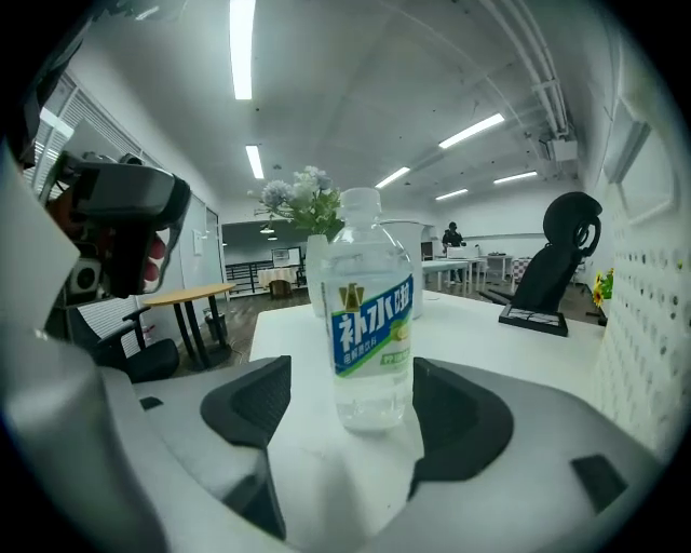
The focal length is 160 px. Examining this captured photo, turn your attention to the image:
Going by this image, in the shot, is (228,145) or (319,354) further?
(228,145)

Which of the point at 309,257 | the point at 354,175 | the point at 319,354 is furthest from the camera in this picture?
the point at 354,175

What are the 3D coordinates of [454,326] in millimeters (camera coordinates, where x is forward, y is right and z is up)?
(303, 224, -104)

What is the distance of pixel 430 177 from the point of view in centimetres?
467.4

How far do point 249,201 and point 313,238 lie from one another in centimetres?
504.6

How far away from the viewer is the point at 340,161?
158.73 inches

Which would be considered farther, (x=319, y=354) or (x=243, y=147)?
(x=243, y=147)

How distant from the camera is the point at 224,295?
13.290ft

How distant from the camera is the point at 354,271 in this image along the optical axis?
0.344 ft

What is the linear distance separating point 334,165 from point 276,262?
320.6 cm

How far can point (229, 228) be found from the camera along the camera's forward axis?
4.474 metres

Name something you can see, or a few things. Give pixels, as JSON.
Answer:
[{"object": "clear water bottle", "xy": [371, 313]}]

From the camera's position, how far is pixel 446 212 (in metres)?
5.847

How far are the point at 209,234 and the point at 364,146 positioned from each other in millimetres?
4299

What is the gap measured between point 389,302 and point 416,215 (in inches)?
265.97

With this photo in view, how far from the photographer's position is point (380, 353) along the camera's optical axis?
10.8cm

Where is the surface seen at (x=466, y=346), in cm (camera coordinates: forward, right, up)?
(22.9, 20.2, -11.6)

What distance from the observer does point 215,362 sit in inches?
53.51
